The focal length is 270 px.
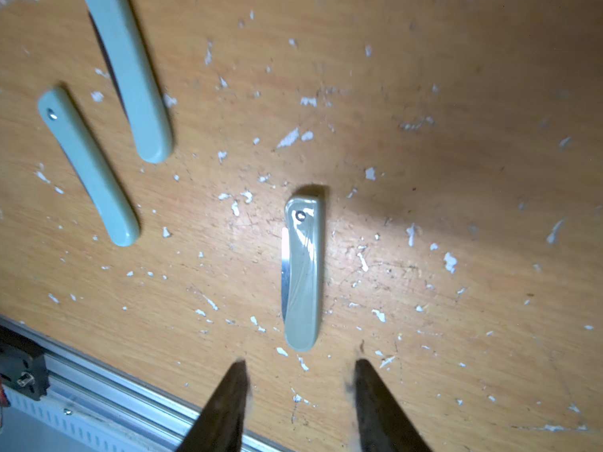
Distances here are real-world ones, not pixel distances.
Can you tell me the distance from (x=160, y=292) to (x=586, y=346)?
261mm

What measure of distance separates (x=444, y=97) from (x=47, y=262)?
0.308 meters

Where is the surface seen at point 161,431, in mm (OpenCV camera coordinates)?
(-138, 189, 258)

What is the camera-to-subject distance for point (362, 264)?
15.6cm

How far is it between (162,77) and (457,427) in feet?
0.888

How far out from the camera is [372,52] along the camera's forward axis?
0.121 metres

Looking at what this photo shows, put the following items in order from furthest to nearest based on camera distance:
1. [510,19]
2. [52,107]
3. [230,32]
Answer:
1. [52,107]
2. [230,32]
3. [510,19]

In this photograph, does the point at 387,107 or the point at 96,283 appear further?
the point at 96,283

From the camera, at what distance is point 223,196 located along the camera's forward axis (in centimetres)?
16.1

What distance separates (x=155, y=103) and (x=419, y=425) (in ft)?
0.825

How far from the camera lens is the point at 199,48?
13.6 centimetres

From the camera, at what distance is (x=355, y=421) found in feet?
0.651

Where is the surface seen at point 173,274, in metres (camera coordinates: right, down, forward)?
(-0.093, 0.033, 0.191)

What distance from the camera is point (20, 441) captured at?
0.331m

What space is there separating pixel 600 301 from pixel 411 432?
5.45 inches

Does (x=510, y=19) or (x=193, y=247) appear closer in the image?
(x=510, y=19)

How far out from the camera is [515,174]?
0.410ft

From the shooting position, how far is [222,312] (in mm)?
192

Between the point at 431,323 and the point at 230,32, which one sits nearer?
the point at 230,32

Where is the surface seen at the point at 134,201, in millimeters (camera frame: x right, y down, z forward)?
(-114, -15, 177)

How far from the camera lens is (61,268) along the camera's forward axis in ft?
0.713

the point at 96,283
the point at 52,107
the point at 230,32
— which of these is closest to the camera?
the point at 230,32

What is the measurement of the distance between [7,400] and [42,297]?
14.7cm
